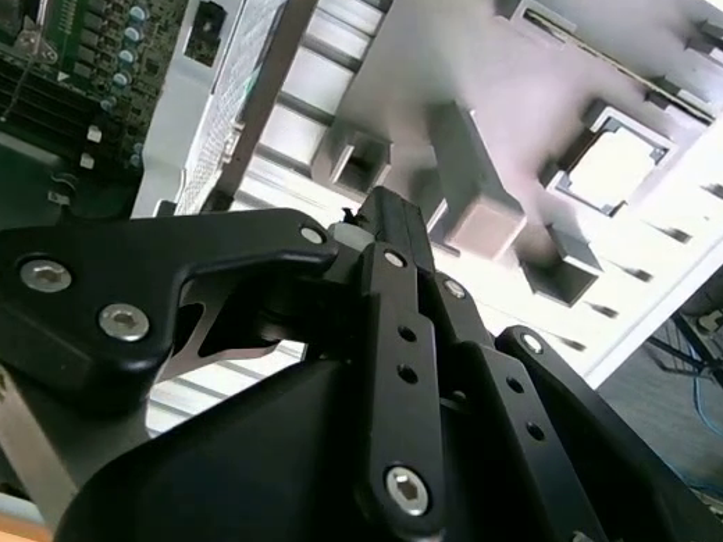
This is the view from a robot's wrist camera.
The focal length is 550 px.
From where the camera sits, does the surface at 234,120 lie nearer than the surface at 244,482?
No
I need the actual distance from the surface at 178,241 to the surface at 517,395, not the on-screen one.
About 6.2 cm
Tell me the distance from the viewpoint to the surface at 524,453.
About 7.8 cm
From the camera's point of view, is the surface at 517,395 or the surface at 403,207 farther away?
The surface at 403,207
